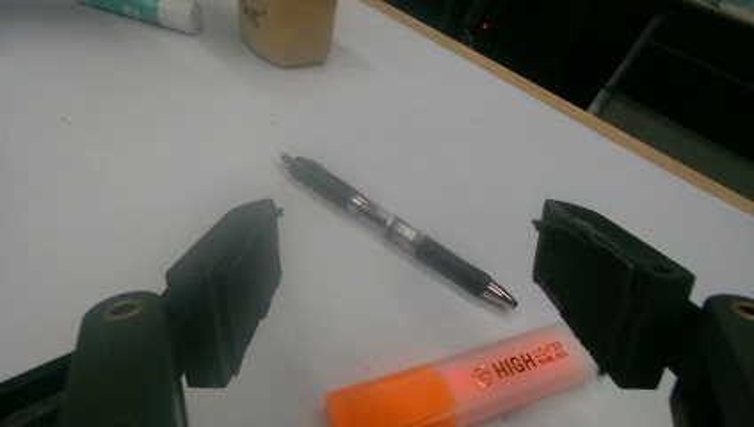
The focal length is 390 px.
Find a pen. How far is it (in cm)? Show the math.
Position in the image: (306, 171)
Edge pixels: (282, 156), (515, 307)
Apparent size = sqrt((515 - 282)^2 + (307 - 156)^2) = 278 px
True size: about 15.0 cm
Depth = focal length * true size / apparent size = 390 * 15.0 / 278 = 21.0 cm
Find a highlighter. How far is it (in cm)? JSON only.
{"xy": [449, 394], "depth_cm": 13.5}
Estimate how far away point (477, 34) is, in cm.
190.7
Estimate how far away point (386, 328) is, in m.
0.17
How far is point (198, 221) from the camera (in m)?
0.18
